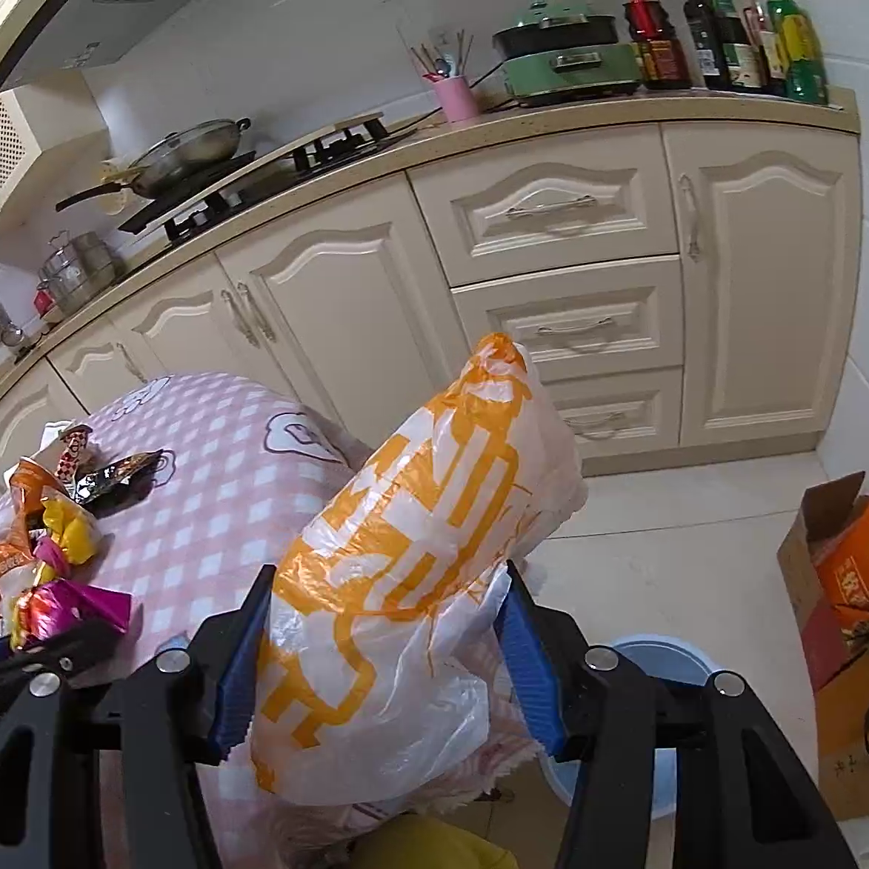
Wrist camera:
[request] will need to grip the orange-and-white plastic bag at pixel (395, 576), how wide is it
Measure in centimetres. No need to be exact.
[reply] 5 centimetres
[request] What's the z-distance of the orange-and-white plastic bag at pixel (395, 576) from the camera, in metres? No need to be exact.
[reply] 0.10 metres
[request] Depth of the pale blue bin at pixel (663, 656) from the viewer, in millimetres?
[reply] 473 millimetres
